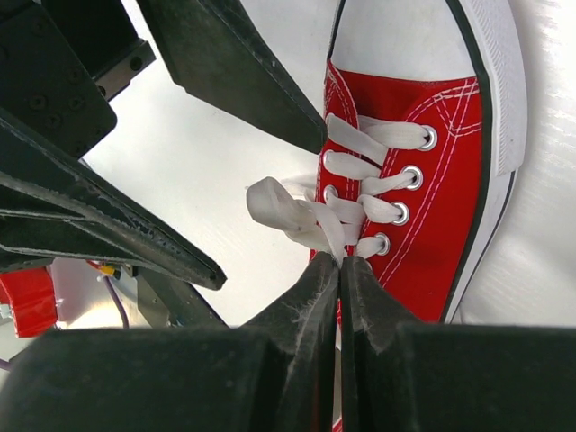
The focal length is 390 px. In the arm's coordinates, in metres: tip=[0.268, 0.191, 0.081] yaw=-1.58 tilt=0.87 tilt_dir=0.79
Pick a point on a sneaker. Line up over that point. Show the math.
Sneaker: at (403, 206)
Spot straight below the gripper: (378, 243)
Offset right in the picture ≈ 0.010 m
Offset up in the picture ≈ 0.017 m
Picture right, in the arm's axes = (cos(yaw), sin(yaw)) = (cos(-1.58), sin(-1.58)) = (-0.009, -1.000)
Picture up, in the arm's axes = (-sin(yaw), cos(yaw)) = (1.000, -0.009)
Move = offset right * picture right + offset up * picture up = 0.010 * (-0.009, -1.000) + 0.017 * (1.000, -0.009) = (0.017, -0.010) m
New position = tip + move = (0.268, 0.191) + (0.017, -0.010) = (0.285, 0.181) m
Distance to move = sqrt(0.017^2 + (-0.010)^2) = 0.01972 m
Lined up to begin with (within 0.02 m)? 0.01972 < 0.02, so yes
